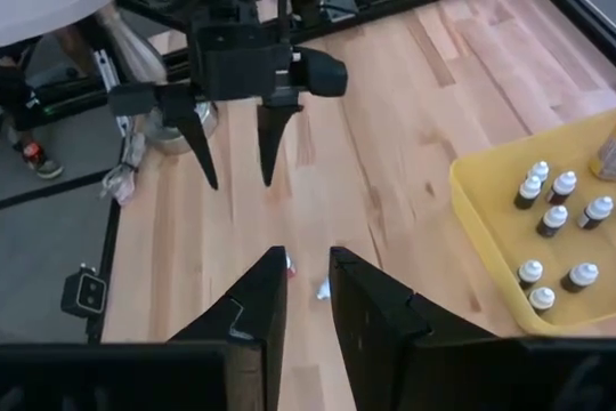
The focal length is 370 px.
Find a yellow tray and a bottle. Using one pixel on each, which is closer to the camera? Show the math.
Yellow tray: pixel (487, 172), depth ≈ 41.9 cm
Bottle: pixel (598, 209), depth ≈ 36.0 cm
Comparison: 36.0 < 41.9
Closer: bottle
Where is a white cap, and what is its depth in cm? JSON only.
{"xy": [543, 295], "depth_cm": 33.3}
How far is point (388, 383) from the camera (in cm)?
7.0
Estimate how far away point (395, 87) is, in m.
0.566
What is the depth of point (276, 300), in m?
0.073
